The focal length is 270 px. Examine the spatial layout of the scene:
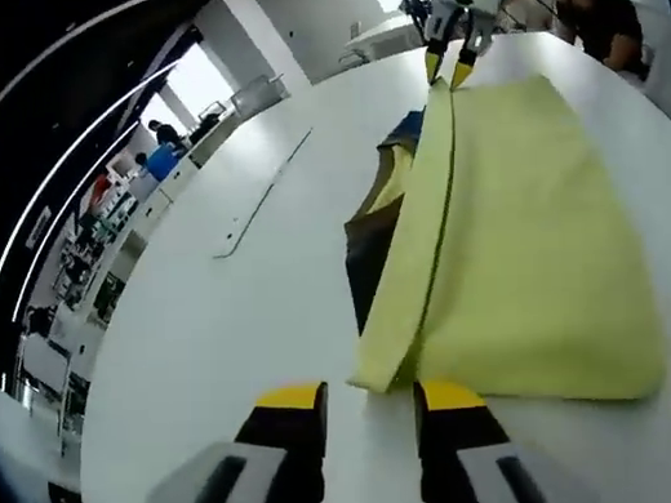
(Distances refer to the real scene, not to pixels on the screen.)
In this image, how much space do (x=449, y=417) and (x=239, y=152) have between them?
2.403 ft

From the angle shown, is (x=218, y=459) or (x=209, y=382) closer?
(x=218, y=459)

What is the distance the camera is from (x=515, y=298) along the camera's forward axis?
12.5cm

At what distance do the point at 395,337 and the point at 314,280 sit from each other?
0.09 m

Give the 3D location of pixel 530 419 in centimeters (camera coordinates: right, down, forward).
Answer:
(9.0, 8.0, 8.5)

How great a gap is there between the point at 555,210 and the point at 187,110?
6.21m

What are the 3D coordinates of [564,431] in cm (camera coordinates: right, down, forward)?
(10.4, 8.4, 7.1)

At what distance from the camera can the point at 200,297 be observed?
1.017 ft

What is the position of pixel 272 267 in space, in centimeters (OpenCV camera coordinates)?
(-6.1, 1.5, 26.1)

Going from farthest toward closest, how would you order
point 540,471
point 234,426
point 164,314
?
point 164,314
point 234,426
point 540,471

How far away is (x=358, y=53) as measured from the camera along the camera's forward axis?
2377 millimetres

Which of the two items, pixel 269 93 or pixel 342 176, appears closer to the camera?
pixel 342 176

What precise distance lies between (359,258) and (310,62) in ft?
16.61

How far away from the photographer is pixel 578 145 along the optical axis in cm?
15.5

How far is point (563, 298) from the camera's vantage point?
108 millimetres

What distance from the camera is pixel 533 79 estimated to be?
9.22 inches

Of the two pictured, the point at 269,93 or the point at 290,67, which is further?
the point at 290,67

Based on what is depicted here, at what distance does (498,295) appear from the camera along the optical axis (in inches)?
5.17

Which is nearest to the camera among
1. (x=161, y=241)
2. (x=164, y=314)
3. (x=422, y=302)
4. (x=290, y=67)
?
(x=422, y=302)

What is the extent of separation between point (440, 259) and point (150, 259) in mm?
686

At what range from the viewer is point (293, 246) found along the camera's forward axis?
263 mm

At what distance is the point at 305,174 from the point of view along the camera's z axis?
0.35m

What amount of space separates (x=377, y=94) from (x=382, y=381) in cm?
47.3
